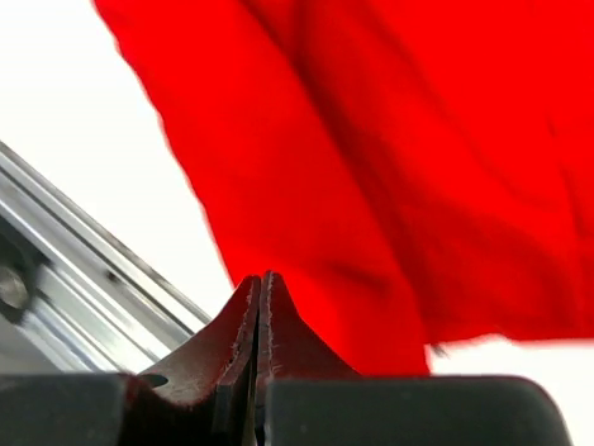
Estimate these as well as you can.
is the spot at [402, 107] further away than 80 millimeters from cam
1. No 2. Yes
2.
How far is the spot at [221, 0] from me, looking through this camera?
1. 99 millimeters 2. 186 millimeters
2.
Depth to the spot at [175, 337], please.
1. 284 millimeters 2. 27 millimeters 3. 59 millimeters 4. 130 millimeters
1.
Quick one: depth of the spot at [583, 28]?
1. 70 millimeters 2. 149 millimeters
2.
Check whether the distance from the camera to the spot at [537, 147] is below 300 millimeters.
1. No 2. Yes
2.
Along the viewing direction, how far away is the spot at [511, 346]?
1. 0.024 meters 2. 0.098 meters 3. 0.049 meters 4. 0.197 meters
4.
